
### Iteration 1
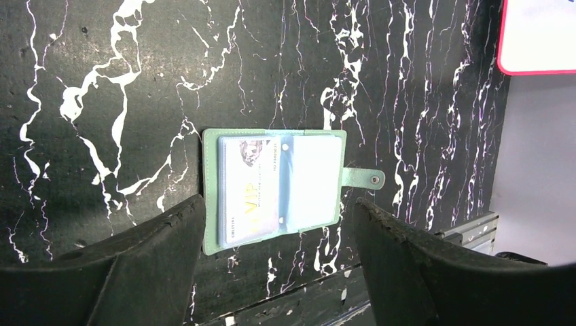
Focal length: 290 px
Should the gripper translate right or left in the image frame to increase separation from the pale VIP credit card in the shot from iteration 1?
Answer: Right.

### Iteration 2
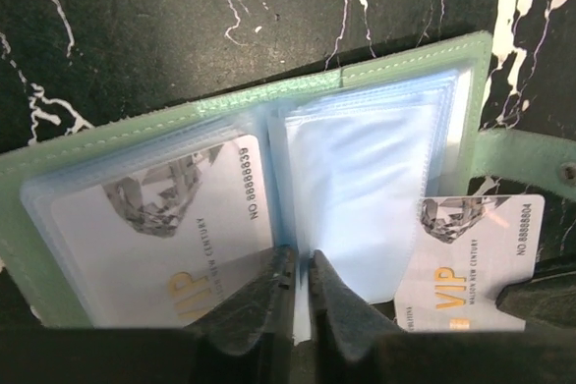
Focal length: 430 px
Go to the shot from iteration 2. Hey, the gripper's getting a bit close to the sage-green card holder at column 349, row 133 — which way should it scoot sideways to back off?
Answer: Left.
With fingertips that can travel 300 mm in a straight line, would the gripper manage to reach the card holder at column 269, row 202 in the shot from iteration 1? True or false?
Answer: True.
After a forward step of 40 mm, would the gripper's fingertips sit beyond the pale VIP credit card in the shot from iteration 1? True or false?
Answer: False.
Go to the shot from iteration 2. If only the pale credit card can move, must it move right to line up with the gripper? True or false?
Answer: False.
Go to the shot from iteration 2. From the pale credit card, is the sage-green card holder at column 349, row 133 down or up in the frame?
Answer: Up.
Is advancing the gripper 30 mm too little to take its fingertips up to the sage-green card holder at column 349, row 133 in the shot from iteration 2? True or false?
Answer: False.
